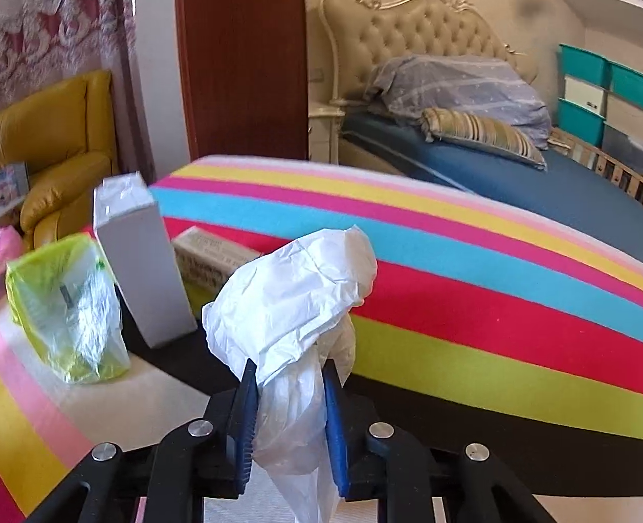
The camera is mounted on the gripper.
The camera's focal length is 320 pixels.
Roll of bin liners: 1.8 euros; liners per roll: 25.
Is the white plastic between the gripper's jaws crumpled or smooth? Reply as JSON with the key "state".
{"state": "crumpled"}
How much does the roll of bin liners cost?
The roll of bin liners costs 1.8 euros.
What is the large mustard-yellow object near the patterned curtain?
It is a padded armchair.
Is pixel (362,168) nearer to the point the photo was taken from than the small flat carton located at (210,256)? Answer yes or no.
No.
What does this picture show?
A black gripper holds a crumpled white plastic bag over a colourful striped surface, with boxes and another bag nearby and a bed and an armchair in the background.
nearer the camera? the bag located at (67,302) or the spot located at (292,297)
The spot located at (292,297).
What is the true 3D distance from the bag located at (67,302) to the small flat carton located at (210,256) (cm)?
9.5cm.
